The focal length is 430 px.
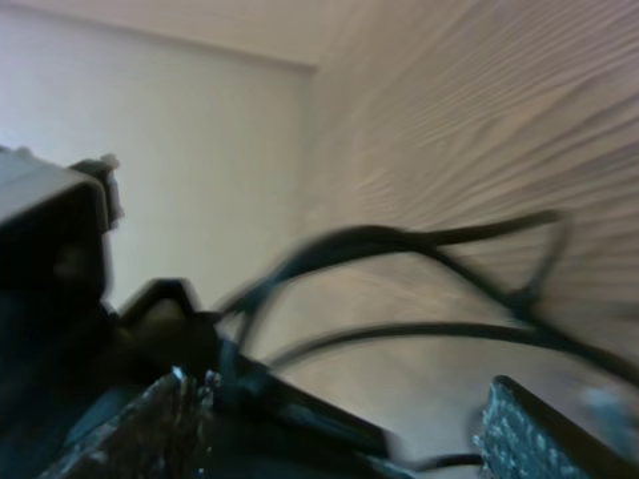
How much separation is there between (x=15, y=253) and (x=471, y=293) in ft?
0.836

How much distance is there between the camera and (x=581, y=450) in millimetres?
60

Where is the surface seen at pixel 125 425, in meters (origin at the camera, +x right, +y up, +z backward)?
(-0.031, -0.030, -0.071)

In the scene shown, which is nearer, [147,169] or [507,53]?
[507,53]

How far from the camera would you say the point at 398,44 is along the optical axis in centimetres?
44.5

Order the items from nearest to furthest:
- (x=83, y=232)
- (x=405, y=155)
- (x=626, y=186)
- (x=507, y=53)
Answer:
(x=83, y=232)
(x=626, y=186)
(x=507, y=53)
(x=405, y=155)

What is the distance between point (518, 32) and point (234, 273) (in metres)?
0.729

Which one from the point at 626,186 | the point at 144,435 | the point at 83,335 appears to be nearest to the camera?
the point at 144,435

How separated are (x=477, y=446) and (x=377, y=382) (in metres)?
0.179

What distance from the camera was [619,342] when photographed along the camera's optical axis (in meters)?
0.176

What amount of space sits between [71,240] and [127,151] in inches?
32.02

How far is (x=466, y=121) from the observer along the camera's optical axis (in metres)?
0.307

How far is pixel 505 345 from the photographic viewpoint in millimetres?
251

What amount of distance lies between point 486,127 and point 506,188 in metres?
0.050

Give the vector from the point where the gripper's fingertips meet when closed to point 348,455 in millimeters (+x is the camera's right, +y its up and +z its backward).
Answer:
(2, -25, -23)

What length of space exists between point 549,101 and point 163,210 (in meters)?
0.768

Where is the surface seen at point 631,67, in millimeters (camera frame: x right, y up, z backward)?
(135, 75, -177)

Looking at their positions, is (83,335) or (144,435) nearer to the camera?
(144,435)

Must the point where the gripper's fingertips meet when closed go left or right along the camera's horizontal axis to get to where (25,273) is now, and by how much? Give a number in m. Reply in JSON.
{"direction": "left", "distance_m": 0.076}

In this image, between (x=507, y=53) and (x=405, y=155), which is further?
(x=405, y=155)

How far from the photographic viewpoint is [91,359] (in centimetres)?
13.9

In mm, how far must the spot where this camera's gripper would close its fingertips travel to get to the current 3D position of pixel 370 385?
396

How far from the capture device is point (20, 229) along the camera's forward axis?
101 mm

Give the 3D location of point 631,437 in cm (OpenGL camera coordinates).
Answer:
(12.8, -8.1, -16.8)

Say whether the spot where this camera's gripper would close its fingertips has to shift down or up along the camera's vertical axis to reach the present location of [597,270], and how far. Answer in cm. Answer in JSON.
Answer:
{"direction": "up", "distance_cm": 2.0}

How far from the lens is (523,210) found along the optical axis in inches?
9.49

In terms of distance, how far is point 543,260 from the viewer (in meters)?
0.223
